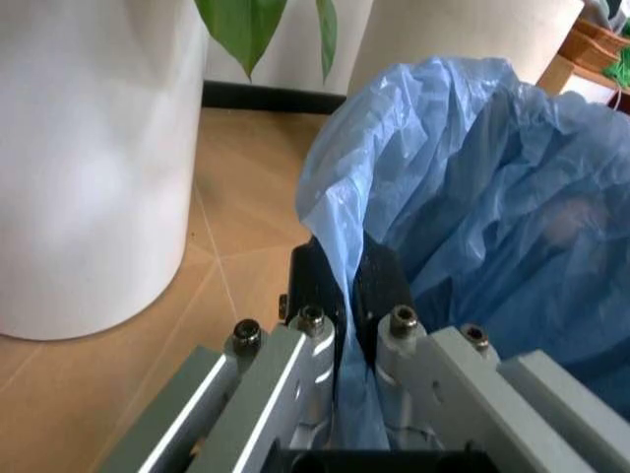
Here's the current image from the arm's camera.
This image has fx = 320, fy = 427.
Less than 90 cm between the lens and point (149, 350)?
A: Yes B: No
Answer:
A
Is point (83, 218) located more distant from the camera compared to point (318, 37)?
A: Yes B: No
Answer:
B
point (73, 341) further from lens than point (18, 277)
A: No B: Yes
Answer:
B
